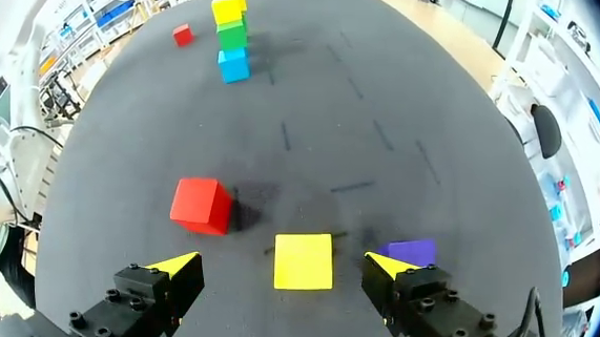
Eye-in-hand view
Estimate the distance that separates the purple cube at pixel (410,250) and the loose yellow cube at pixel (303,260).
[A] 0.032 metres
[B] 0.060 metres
B
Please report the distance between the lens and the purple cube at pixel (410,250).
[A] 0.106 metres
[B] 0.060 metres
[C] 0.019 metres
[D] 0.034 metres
A
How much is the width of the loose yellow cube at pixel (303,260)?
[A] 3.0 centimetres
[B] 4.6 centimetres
A
